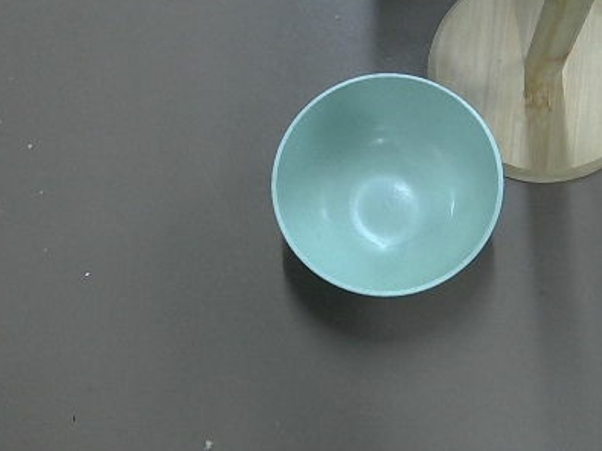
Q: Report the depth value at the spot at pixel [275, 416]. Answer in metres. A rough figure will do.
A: 0.44 m.
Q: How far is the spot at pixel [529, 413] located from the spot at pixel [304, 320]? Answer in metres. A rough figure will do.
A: 0.15 m.
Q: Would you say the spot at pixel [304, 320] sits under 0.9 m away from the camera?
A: Yes.
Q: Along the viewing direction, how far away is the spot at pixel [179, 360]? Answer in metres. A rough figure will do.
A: 0.46 m.
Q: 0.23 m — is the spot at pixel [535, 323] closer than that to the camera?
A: No.
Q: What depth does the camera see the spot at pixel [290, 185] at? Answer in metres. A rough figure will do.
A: 0.43 m.
